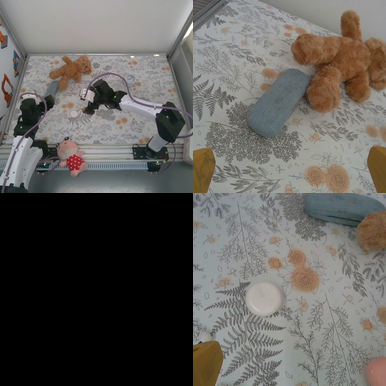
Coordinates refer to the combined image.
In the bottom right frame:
the depth at the spot at pixel (x=314, y=312)? Reply in plain English. Answer: 251 mm from the camera.
the depth at the spot at pixel (x=215, y=248)? Reply in plain English. Answer: 276 mm from the camera.
the depth at the tiny white bud located at (x=204, y=336)? Reply in plain English. Answer: 218 mm from the camera.
the depth at the spot at pixel (x=371, y=292)? Reply in plain English. Answer: 272 mm from the camera.
the depth at the round white case located at (x=263, y=298)? Reply in plain English. Answer: 235 mm from the camera.
